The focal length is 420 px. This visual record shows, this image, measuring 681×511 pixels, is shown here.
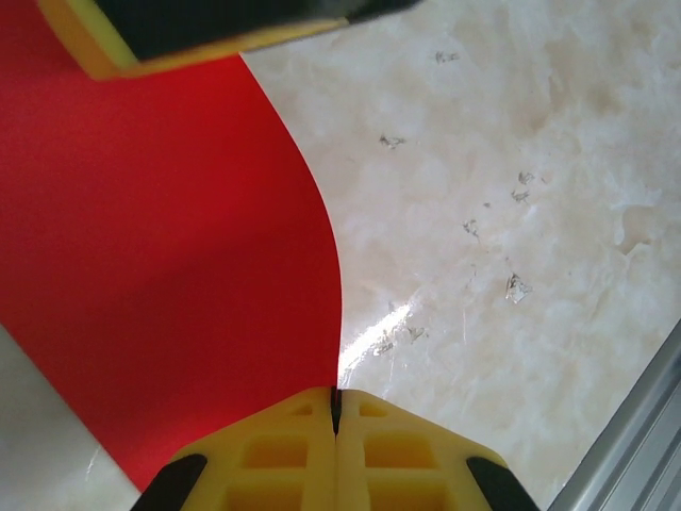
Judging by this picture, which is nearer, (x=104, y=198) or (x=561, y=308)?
(x=104, y=198)

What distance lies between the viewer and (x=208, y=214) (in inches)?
5.07

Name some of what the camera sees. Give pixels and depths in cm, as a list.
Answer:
- curved paper (160, 267): 12.3 cm

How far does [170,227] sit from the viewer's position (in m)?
0.124

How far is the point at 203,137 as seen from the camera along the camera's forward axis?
13.0 centimetres

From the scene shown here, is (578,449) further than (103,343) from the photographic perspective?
Yes

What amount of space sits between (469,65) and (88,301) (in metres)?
0.188

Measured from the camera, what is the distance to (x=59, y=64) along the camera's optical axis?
108mm

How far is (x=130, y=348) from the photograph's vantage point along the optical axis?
0.124 m

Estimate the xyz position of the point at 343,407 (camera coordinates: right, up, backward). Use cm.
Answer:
(0.2, -2.9, -8.1)

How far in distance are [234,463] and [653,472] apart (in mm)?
295

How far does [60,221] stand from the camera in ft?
0.373

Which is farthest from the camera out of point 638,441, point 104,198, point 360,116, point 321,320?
point 638,441

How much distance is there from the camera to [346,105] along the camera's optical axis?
167 mm

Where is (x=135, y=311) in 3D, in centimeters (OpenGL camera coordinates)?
(-5.8, -1.5, -12.3)

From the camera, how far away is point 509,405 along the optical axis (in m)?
0.200

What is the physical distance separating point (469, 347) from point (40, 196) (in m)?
0.171

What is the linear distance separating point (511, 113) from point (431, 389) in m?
0.141
